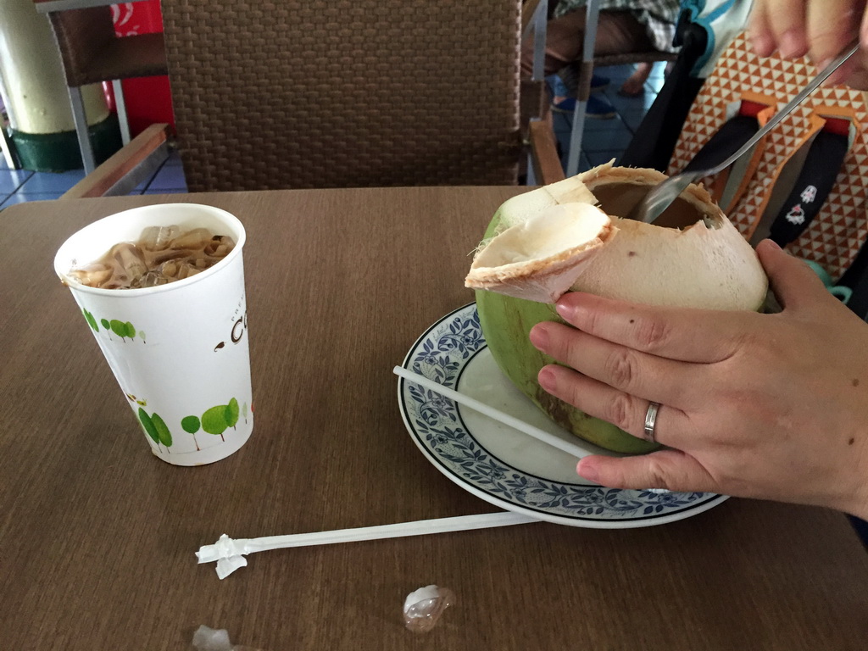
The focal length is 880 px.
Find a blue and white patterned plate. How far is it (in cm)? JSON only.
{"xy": [509, 448], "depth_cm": 45.5}
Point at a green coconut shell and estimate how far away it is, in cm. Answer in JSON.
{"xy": [530, 363], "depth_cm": 45.6}
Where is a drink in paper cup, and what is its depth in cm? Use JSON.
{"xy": [172, 331], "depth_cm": 39.8}
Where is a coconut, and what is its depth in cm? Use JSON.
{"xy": [603, 267], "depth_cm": 40.9}
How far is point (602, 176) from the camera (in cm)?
45.8
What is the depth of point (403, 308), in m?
0.570
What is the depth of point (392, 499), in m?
0.437
